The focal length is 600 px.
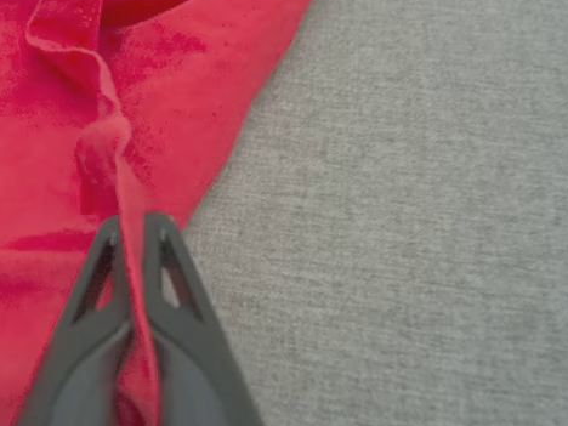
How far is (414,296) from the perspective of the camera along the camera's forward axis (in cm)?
16.0

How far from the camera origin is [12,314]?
131mm

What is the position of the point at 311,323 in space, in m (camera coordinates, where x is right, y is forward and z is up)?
(0.006, 0.152, -0.026)

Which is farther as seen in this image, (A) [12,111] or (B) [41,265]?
(A) [12,111]

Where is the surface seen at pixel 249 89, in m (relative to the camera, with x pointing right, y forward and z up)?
(-0.010, 0.177, 0.036)

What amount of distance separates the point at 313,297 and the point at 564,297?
0.059 m

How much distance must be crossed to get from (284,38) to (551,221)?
3.46 inches

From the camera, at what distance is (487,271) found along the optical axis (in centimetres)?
16.7

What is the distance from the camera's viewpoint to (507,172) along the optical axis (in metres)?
0.187

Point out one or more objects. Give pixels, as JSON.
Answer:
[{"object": "red hem", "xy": [134, 209]}]

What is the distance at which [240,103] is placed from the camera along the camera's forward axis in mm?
173

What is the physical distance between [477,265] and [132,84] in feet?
0.330

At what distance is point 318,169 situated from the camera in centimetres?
17.8

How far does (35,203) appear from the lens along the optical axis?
0.489 ft

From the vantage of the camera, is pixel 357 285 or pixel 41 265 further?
pixel 357 285

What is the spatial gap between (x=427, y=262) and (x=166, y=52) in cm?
8.9

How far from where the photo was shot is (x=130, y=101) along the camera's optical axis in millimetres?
160

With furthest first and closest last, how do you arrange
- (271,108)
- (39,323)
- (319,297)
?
(271,108), (319,297), (39,323)
